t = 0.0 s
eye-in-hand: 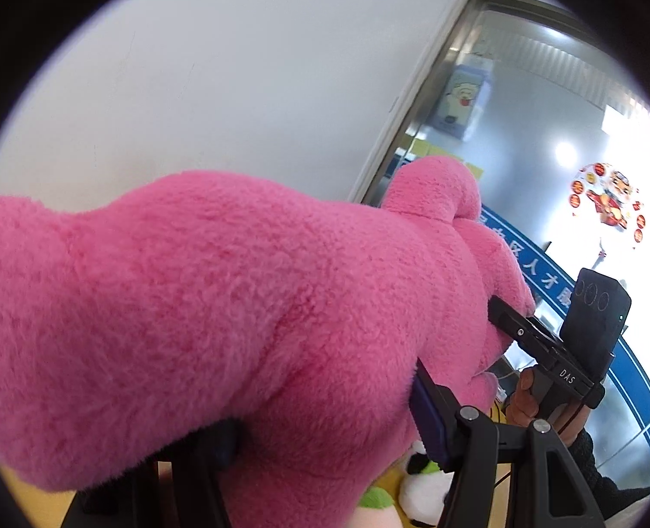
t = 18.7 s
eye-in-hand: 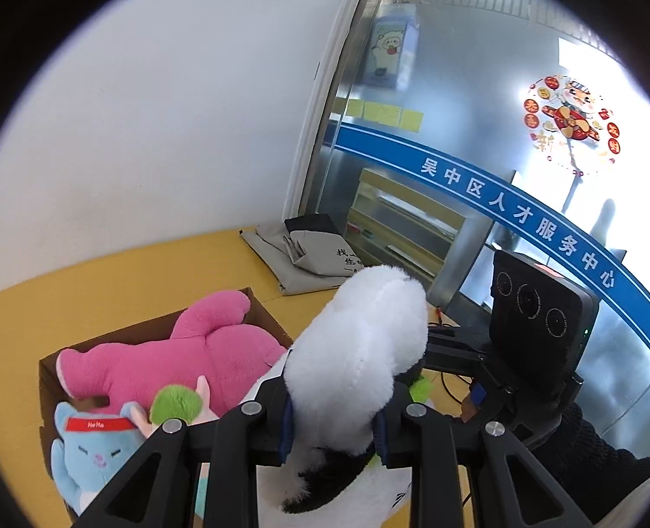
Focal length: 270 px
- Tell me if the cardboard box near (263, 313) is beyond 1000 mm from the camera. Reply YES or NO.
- NO
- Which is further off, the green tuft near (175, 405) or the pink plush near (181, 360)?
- the pink plush
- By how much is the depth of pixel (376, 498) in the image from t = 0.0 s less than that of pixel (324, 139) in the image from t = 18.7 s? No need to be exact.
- 694 mm
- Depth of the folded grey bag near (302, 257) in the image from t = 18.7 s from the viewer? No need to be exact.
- around 712 mm
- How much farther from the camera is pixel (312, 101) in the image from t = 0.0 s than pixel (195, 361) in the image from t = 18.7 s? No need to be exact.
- 377 mm
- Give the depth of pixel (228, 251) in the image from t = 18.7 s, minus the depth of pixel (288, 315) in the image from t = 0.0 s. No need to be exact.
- 698 mm
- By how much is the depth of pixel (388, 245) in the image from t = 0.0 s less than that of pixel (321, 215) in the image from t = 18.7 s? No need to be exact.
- 865 mm
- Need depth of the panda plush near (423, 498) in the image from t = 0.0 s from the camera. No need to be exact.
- around 275 mm
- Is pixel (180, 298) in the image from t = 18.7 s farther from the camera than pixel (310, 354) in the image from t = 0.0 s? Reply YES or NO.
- YES
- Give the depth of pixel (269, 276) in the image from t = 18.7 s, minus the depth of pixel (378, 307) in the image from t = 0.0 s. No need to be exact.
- 623 mm
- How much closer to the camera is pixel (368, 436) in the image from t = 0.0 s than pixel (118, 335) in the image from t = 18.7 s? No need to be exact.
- 246 mm
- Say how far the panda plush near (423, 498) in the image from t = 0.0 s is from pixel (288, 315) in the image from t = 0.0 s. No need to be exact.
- around 440 mm
